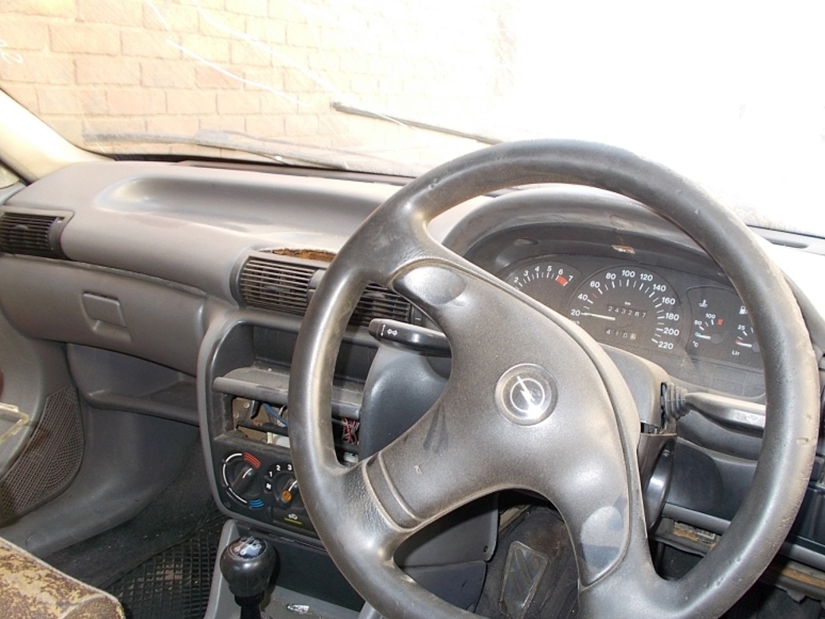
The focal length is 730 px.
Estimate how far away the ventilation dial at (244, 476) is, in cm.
90.0
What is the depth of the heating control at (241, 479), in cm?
90.0
